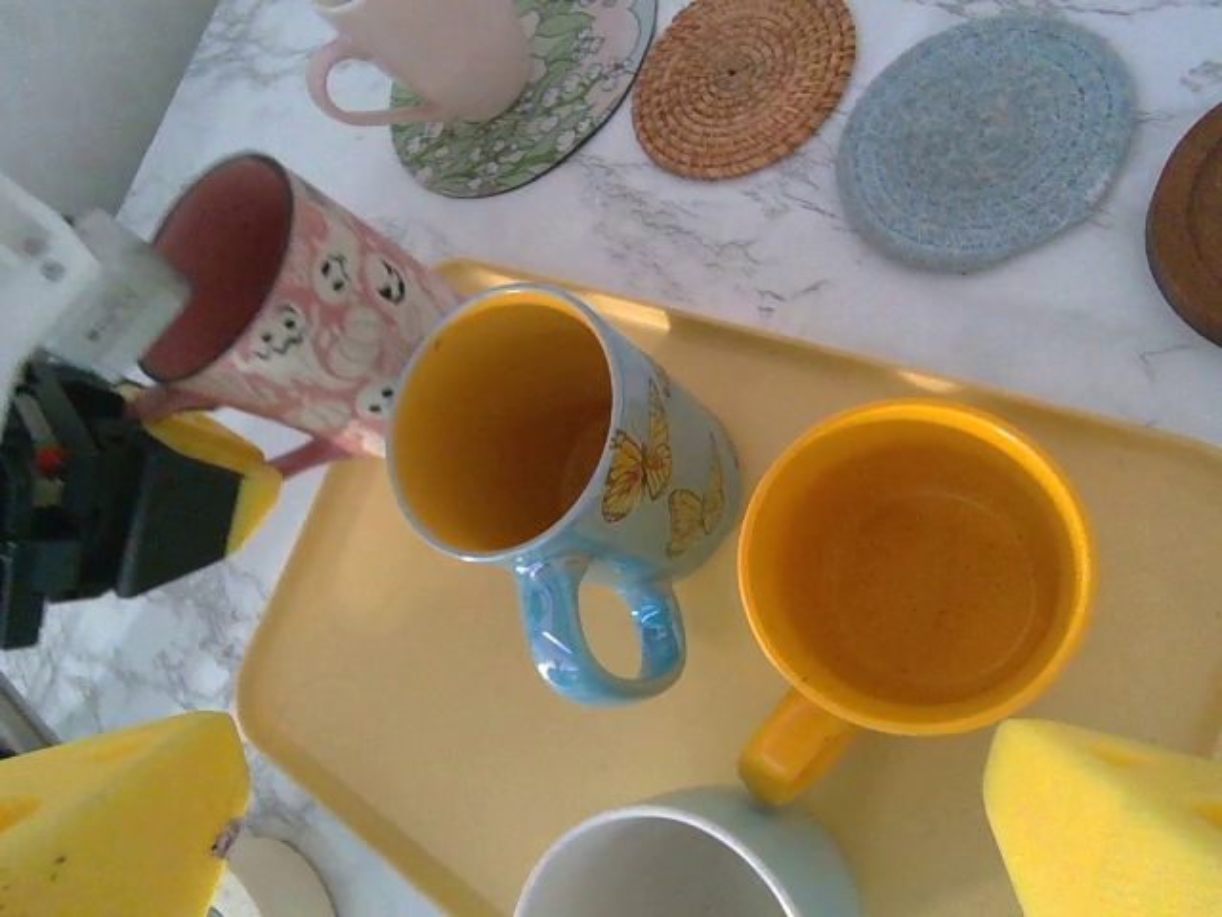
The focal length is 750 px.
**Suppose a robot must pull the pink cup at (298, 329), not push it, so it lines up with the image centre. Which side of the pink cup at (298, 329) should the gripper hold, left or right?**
right

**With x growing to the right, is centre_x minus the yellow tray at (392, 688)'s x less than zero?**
no

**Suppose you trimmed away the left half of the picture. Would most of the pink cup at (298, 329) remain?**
no

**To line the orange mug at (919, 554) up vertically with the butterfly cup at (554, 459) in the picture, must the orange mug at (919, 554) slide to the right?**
no

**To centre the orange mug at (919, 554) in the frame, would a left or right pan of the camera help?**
right

